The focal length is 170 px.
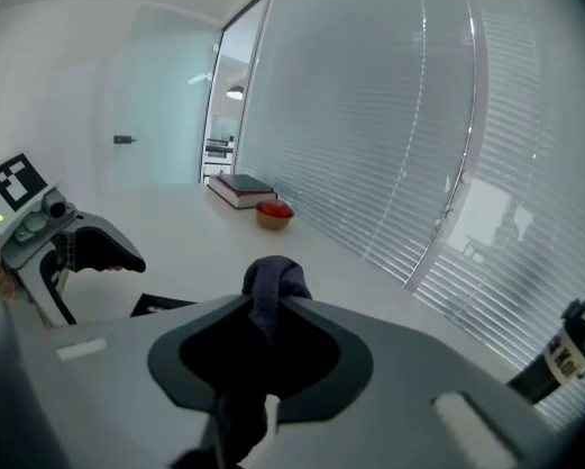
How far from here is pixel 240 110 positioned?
34.60 inches

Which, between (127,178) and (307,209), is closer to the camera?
(307,209)

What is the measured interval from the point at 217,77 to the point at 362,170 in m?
1.967

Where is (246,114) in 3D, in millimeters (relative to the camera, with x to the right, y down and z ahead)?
(-273, -755, 883)

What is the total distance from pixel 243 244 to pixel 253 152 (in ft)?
2.350

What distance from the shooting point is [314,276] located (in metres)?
0.363

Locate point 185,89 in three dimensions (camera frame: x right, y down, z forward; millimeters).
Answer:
(-1032, -1446, 1125)

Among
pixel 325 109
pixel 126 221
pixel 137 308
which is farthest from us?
pixel 325 109

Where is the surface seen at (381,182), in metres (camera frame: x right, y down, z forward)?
(0.267, -0.147, 0.471)

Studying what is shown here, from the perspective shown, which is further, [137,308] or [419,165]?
[419,165]

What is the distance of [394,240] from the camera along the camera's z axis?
472 mm

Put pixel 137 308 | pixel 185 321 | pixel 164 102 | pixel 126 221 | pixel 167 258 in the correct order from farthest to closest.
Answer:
pixel 164 102 → pixel 126 221 → pixel 167 258 → pixel 137 308 → pixel 185 321

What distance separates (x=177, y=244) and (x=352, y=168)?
544 mm

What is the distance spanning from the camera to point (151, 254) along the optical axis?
0.853 feet

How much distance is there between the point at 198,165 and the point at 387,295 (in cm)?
208.1

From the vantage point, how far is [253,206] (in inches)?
23.06

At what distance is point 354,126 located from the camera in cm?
48.2

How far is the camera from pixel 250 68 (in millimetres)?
751

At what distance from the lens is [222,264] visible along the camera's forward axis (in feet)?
1.013

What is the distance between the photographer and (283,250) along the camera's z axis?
414 millimetres

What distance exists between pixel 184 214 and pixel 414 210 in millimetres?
643

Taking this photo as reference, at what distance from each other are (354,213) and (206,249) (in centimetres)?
45.5

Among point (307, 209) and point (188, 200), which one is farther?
point (307, 209)
